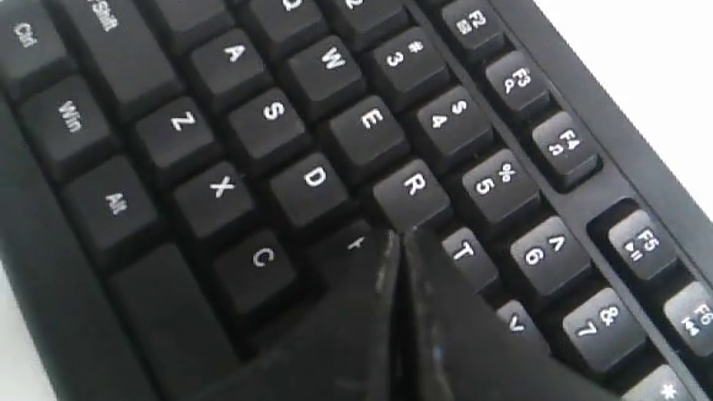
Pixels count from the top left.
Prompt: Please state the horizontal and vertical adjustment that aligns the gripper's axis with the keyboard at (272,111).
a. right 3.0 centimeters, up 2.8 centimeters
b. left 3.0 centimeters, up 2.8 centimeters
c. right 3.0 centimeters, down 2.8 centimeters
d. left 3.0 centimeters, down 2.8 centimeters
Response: b. left 3.0 centimeters, up 2.8 centimeters

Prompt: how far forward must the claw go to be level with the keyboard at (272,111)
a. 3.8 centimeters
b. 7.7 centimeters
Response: a. 3.8 centimeters

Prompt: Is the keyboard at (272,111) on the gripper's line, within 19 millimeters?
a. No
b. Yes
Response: a. No

